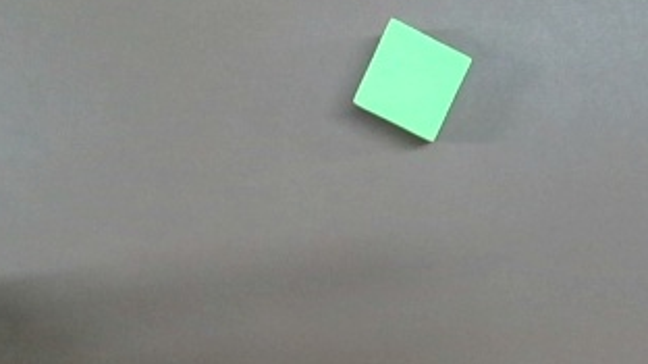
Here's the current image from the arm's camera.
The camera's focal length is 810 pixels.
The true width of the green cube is 59 mm.
